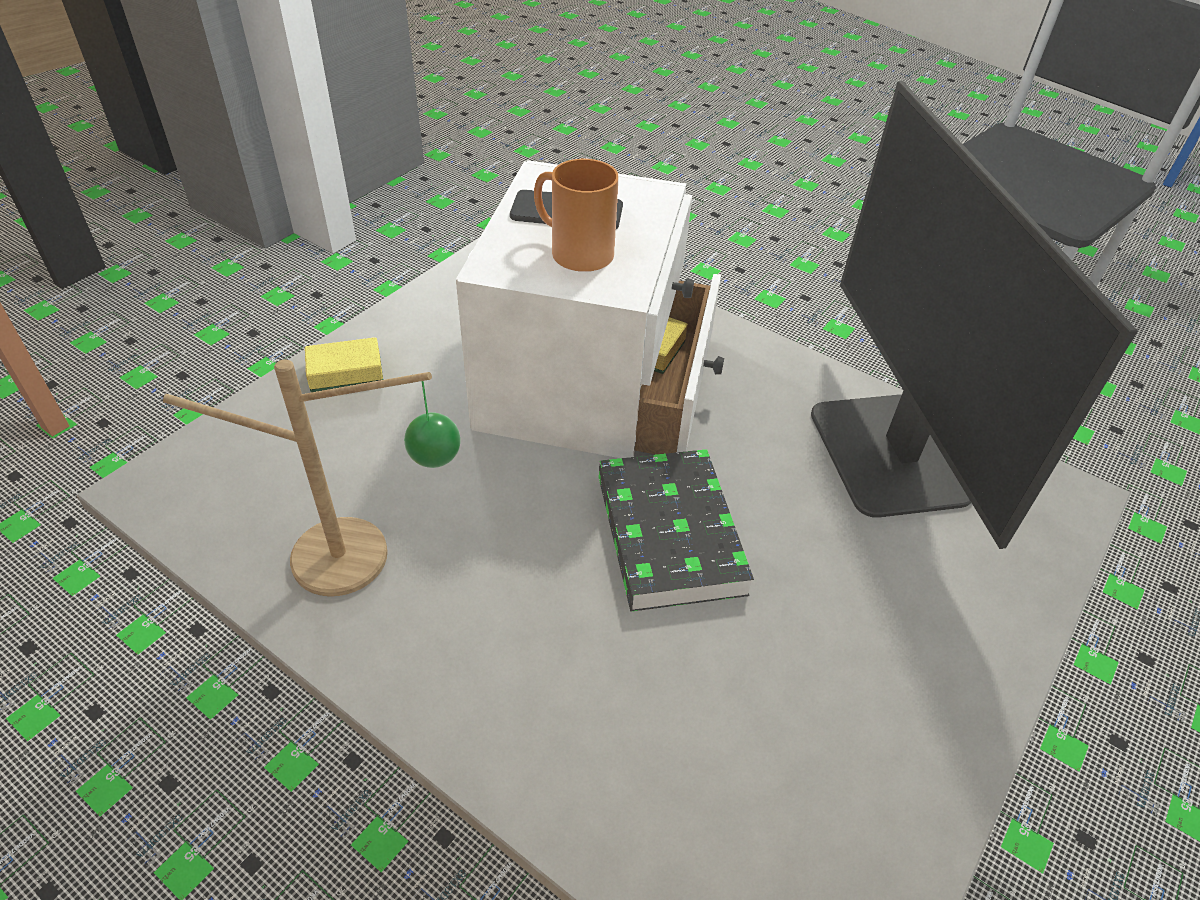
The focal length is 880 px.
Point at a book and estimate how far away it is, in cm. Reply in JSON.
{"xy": [672, 530], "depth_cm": 109.7}
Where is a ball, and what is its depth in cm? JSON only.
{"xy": [432, 440], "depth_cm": 87.3}
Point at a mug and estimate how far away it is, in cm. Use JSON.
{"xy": [581, 213], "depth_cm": 103.4}
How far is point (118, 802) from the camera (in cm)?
150.2
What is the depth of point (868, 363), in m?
2.38
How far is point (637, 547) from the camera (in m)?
1.08
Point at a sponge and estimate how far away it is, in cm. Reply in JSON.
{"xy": [342, 364], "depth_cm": 128.9}
